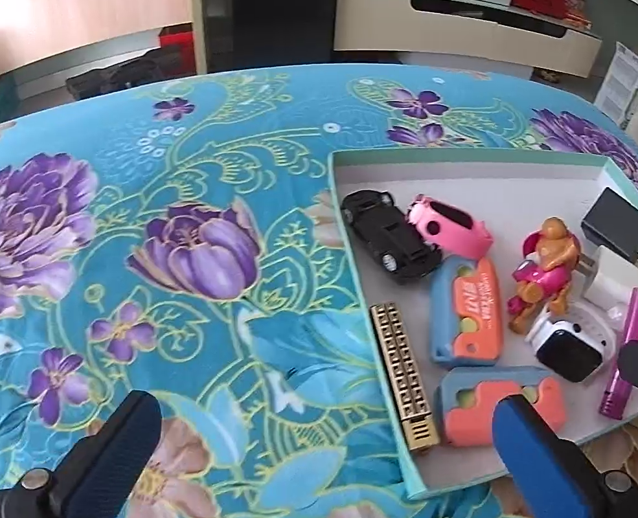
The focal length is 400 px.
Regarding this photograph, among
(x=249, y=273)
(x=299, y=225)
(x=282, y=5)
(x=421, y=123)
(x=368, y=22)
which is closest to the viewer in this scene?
(x=249, y=273)

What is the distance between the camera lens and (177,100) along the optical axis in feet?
1.199

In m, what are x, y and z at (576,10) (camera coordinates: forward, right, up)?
(1.349, 1.232, 1.226)

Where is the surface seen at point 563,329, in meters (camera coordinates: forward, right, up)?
(0.185, 0.134, -0.037)

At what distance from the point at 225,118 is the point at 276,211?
0.431ft

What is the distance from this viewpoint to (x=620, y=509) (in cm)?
4.8

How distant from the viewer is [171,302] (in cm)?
22.9

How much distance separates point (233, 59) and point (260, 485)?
130.6 centimetres

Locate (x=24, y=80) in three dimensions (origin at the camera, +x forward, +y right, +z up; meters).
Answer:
(1.240, -1.263, 0.787)

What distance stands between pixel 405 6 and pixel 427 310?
4.298 ft

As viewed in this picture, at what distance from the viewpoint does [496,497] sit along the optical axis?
159mm

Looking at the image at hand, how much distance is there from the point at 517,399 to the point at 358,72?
1.348ft

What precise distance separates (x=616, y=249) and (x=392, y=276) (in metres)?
0.178

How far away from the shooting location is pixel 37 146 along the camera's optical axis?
1.079ft

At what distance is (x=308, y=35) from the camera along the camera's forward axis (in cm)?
116.9

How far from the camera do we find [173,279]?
24.1 cm

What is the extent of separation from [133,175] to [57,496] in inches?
11.28

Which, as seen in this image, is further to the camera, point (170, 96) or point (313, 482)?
point (170, 96)

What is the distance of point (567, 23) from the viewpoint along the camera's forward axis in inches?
51.50

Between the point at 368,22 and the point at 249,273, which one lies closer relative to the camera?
the point at 249,273

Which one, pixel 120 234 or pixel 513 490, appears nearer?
pixel 513 490

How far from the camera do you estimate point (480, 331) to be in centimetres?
19.7

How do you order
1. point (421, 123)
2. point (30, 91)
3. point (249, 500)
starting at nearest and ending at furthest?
point (249, 500) → point (421, 123) → point (30, 91)
